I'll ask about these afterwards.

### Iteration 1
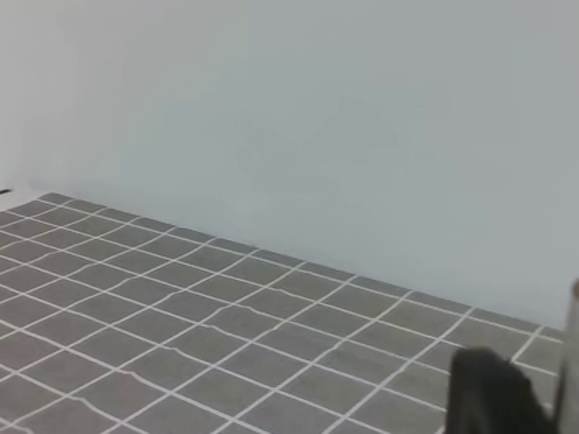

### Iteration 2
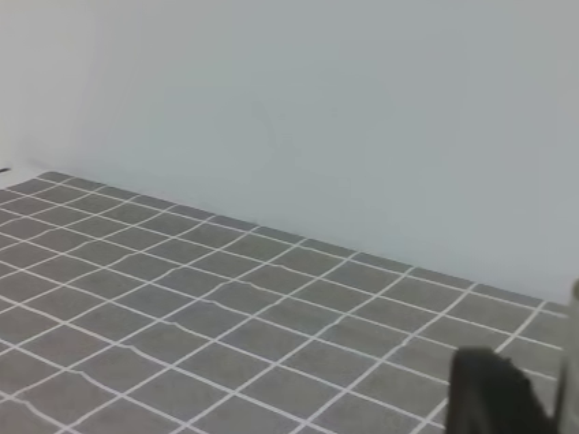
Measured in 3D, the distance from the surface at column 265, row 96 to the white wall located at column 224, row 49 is 5 cm.
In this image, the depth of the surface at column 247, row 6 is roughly 64 cm.
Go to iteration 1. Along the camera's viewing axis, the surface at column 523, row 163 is 55 cm out.
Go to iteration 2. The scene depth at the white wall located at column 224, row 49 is 67 cm.
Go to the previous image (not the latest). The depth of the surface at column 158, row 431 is 44 cm.
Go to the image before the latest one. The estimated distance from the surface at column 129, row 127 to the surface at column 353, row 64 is 25 cm.
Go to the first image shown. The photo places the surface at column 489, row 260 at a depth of 58 cm.
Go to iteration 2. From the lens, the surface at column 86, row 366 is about 47 cm away.
